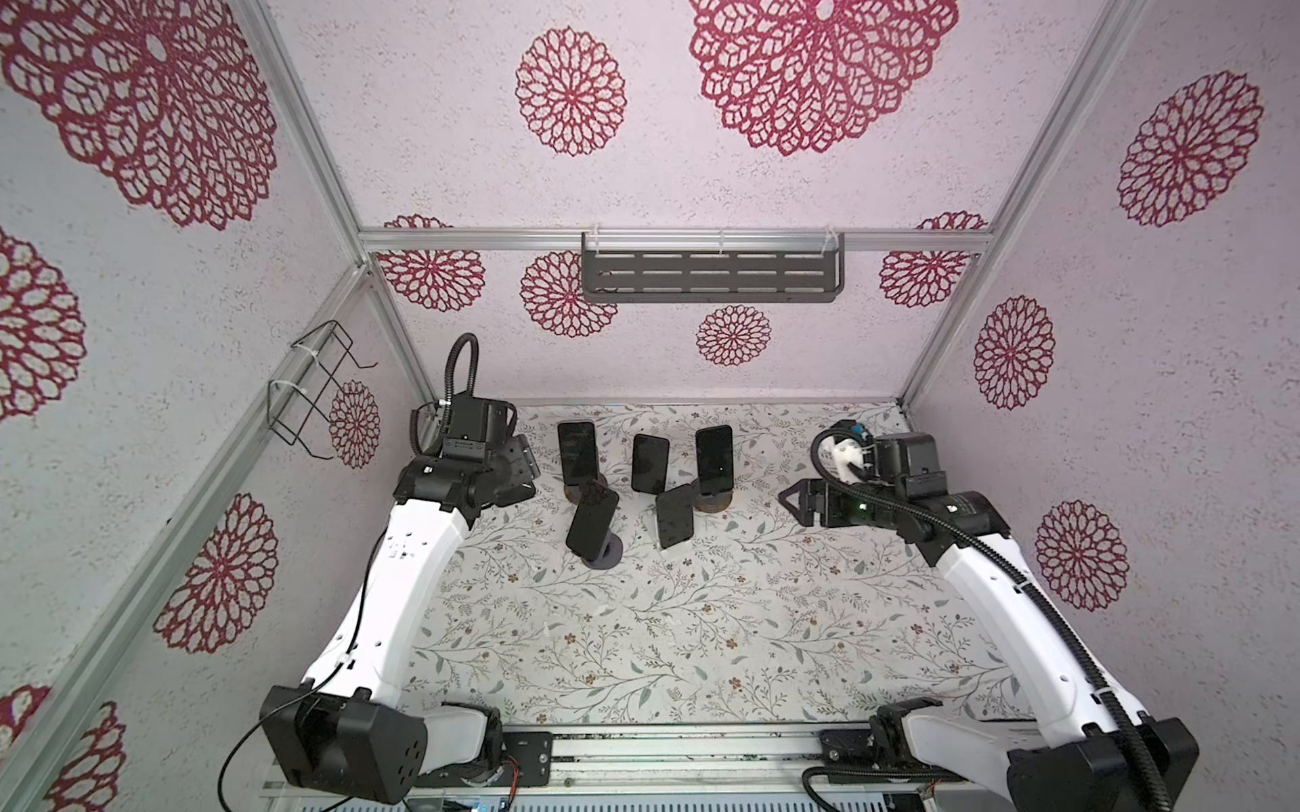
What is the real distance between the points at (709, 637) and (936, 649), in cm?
38.7
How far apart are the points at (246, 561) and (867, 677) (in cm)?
96.3
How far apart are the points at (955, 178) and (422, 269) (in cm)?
100.5
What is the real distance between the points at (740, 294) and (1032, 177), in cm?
51.3
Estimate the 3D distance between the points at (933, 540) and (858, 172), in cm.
67.6
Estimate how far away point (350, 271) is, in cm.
94.8
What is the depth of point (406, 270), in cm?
100.6
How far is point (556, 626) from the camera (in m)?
0.888
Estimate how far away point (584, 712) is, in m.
0.801
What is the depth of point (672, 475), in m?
1.097
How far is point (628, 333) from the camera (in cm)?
113.7
